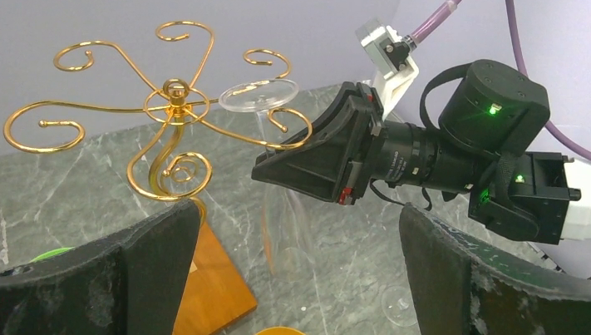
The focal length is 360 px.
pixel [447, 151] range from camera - 12.4 in
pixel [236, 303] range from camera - 20.3 in
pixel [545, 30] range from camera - 24.5 in
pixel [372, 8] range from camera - 33.5 in
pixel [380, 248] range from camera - 25.3 in
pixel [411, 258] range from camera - 5.0 in
